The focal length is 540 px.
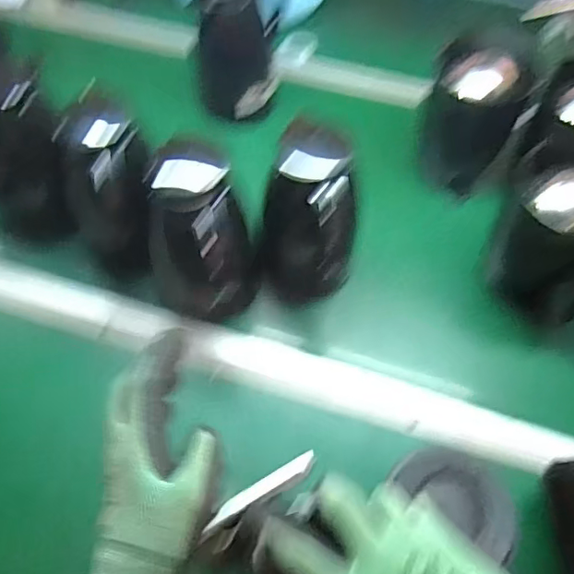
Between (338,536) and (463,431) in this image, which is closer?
(338,536)

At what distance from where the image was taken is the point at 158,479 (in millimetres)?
317

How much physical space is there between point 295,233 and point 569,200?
12.02 inches

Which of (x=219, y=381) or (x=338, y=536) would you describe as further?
(x=219, y=381)

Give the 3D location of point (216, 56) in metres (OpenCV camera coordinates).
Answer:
(-0.103, -0.335, 0.774)

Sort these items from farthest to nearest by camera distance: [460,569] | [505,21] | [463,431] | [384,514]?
1. [505,21]
2. [463,431]
3. [384,514]
4. [460,569]

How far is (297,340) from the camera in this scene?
74.3cm

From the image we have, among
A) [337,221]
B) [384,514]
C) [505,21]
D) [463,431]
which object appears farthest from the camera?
[505,21]

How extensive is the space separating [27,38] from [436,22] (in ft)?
2.418

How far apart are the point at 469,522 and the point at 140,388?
0.334m

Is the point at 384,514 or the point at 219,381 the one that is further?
the point at 219,381

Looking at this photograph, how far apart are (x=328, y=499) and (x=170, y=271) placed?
37.0 centimetres

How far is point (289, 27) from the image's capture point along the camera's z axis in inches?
38.37

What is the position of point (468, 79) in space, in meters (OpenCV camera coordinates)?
(0.232, -0.265, 0.693)

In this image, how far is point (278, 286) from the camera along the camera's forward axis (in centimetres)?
71.9

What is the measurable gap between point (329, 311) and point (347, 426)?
18.7 cm

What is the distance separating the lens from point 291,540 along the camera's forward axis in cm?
31.0

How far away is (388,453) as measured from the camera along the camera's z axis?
1.946 ft

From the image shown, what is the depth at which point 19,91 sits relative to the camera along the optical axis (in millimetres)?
595

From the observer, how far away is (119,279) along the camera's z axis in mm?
688

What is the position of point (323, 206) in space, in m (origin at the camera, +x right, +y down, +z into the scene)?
(0.036, -0.081, 0.540)

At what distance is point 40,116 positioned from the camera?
64.8 centimetres

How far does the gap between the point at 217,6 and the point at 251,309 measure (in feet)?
1.373
